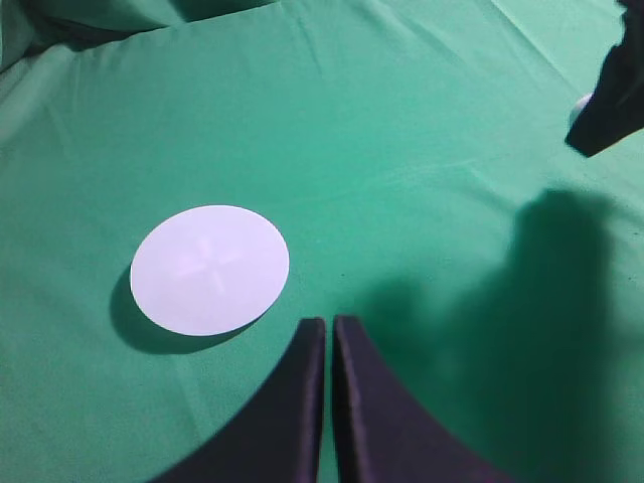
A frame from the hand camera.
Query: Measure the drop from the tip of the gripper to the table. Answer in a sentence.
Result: The drop is 19.5 cm.
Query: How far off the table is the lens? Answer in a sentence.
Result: It's 30.8 cm up.
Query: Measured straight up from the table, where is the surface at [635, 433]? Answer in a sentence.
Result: Its height is 0.0 cm.
